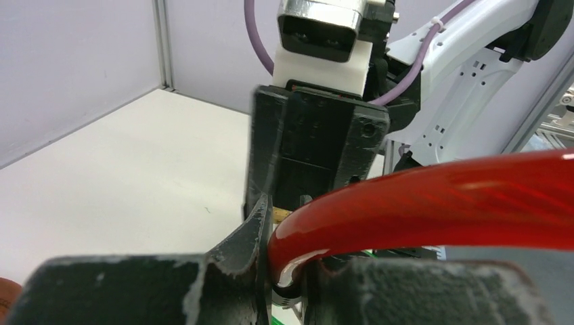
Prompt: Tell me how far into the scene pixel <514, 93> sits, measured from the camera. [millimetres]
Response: About 688 mm.

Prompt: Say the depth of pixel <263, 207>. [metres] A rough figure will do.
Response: Roughly 0.12 m from the viewpoint.

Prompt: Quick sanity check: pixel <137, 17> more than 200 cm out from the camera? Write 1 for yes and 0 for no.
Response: 0

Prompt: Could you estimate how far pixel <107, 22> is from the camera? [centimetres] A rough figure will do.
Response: Maybe 70 cm.

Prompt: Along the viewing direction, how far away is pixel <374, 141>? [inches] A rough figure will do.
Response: Depth: 7 in.

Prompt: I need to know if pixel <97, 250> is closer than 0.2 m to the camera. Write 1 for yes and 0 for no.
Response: 0

